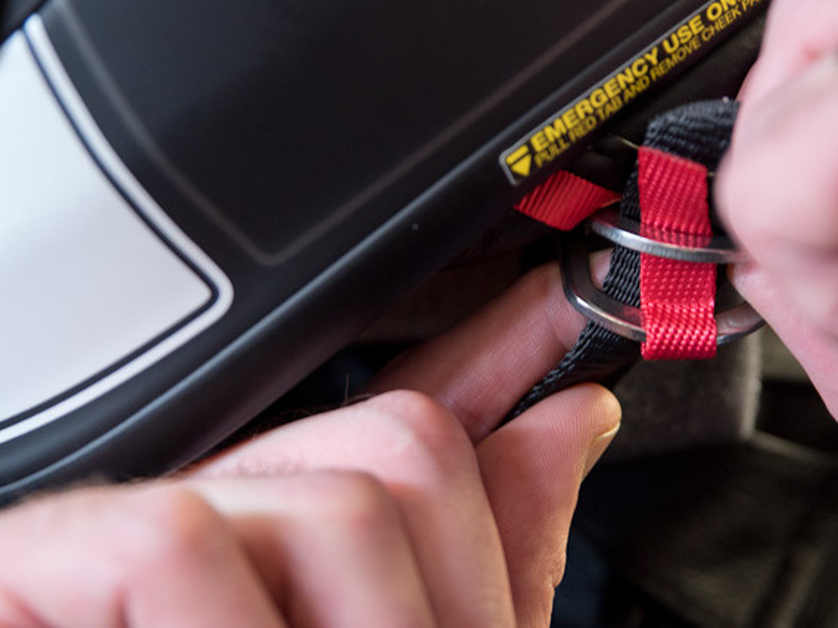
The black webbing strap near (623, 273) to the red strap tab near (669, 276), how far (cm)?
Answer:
0.8
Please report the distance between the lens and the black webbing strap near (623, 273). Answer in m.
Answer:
0.224
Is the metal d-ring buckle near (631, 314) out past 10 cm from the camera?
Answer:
Yes.
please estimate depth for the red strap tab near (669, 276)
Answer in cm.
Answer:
21.9
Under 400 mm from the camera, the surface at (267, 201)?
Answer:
Yes.
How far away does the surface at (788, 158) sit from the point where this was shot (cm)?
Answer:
16.0
